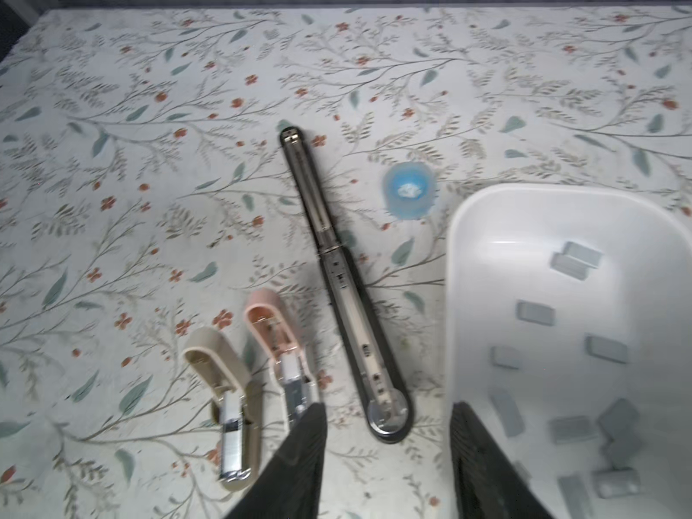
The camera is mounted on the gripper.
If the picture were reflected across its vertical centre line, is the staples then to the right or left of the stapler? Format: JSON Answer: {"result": "left"}
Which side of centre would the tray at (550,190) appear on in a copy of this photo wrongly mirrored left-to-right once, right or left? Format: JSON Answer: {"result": "left"}
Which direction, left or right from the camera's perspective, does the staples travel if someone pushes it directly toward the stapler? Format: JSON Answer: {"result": "left"}
